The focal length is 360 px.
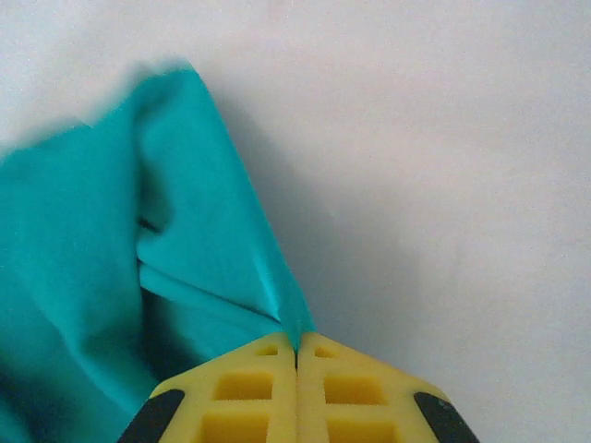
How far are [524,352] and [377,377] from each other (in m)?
0.123

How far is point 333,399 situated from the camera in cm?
7.2

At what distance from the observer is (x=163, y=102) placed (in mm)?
144

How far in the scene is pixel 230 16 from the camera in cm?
17.4

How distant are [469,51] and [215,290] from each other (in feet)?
0.478

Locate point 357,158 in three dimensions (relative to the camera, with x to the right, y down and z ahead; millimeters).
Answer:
(29, -29, 166)

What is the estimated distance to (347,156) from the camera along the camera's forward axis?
0.166m

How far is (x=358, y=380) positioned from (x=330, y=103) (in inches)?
5.05

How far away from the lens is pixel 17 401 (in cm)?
15.4

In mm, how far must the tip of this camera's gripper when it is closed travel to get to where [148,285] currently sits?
78

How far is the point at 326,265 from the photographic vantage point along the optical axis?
0.170 meters

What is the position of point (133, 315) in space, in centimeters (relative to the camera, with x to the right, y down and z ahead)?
(-6.5, 3.8, 14.6)

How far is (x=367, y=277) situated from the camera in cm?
16.7

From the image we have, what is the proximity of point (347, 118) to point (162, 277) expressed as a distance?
0.105m

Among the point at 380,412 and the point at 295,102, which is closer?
the point at 380,412

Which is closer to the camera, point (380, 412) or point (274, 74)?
point (380, 412)

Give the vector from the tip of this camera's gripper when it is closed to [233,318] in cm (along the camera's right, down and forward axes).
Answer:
(-2.4, 0.3, 4.1)

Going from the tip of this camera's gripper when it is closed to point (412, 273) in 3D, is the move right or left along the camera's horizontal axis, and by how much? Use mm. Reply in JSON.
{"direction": "right", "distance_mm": 52}

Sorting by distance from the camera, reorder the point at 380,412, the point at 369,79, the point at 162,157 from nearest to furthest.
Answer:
the point at 380,412 → the point at 162,157 → the point at 369,79

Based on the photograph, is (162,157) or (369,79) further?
(369,79)

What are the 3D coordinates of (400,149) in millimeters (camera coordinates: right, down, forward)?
(48, -32, 162)

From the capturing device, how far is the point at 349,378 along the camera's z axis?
7.1 cm

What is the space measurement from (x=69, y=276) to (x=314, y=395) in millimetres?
117

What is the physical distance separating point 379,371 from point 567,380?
0.442 feet

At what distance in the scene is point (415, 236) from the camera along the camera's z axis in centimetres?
16.2

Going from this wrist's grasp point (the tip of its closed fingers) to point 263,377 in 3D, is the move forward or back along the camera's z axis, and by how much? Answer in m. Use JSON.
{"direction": "back", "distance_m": 0.023}

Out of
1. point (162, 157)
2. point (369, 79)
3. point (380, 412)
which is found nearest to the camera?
point (380, 412)
